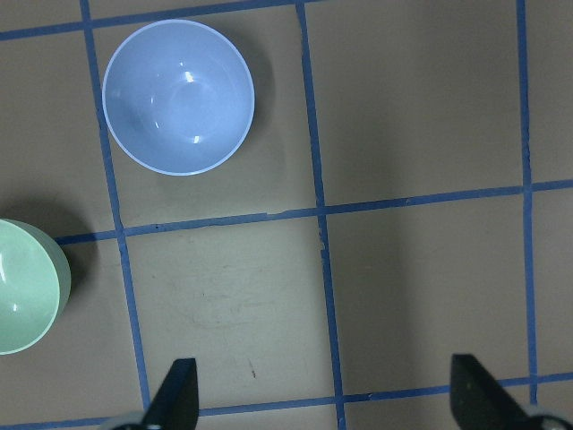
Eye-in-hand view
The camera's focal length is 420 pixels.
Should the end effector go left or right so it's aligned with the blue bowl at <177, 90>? Hmm, left.
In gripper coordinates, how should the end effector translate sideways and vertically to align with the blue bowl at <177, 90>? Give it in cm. Move the gripper 13.9 centimetres to the left and 16.4 centimetres up.
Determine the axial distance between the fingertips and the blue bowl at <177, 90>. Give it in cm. 32.4 centimetres in the pointing direction.
